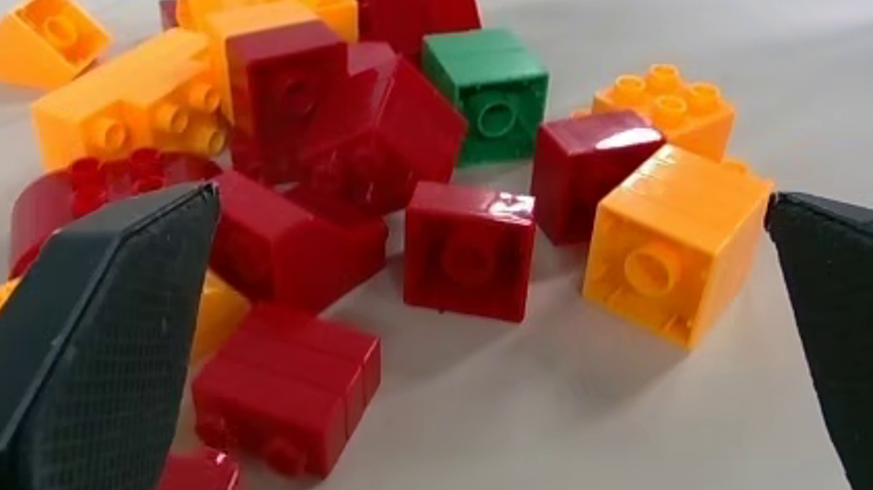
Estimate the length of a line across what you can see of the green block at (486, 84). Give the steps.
Real size ≈ 4.2 cm
Opposite edges: (480, 32), (495, 159)
Size in pixels = √((495 - 480)² + (159 - 32)²) = 128 px
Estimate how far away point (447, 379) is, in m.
0.179
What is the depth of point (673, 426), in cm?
17.1
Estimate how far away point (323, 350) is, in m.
0.164
